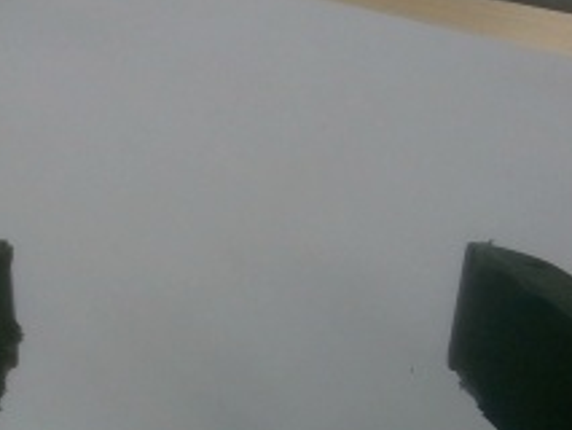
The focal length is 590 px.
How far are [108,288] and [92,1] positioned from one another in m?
0.253

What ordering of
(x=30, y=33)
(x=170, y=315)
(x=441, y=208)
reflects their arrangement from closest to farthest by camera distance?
(x=170, y=315), (x=441, y=208), (x=30, y=33)

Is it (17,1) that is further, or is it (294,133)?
(17,1)

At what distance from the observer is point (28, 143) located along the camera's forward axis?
0.925ft

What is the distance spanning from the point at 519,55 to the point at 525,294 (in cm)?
30.1

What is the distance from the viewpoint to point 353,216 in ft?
0.849

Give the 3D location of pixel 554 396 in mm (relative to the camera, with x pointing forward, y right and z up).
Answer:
(81, 34, -23)

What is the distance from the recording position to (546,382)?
0.270 feet

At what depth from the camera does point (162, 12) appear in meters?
0.382

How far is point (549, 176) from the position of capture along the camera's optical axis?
11.15 inches

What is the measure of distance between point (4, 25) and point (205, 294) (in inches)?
10.34

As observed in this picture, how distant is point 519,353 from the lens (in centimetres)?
8.6

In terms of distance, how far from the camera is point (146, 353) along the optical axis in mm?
204

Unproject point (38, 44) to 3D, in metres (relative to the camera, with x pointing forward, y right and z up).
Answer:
(0.350, -0.155, 0.108)

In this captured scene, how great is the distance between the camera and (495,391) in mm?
91

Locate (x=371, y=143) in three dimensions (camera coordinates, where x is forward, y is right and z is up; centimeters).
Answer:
(29.3, 4.0, 3.4)

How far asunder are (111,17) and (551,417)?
0.365 metres

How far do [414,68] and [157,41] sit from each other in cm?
15.1

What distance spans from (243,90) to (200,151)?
0.056 metres

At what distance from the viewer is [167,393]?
0.194 meters

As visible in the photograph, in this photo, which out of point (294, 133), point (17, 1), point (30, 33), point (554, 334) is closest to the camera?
point (554, 334)

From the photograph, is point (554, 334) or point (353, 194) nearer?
point (554, 334)

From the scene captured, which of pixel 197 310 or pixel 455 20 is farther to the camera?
pixel 455 20
